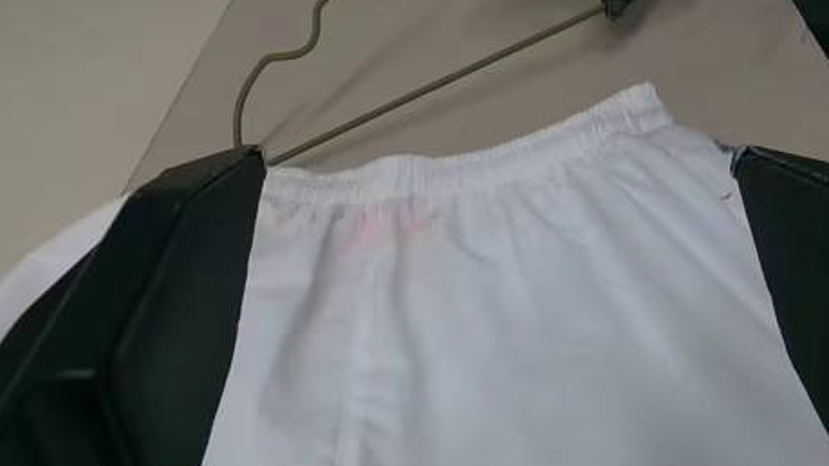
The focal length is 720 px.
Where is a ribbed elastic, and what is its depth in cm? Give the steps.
Position in the image: (634, 112)
Opposite edges: (286, 200), (664, 113)
Span in pixels = √((664 - 286)² + (200 - 113)²) = 388 px
Actual span ≈ 17.5 cm
Distance from the camera = focal length × actual span / span in pixels = 720 × 17.5 / 388 = 32.5 cm
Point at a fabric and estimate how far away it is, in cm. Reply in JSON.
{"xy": [510, 340], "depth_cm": 25.6}
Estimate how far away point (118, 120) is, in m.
0.466
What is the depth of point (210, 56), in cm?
50.2
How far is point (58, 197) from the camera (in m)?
0.413
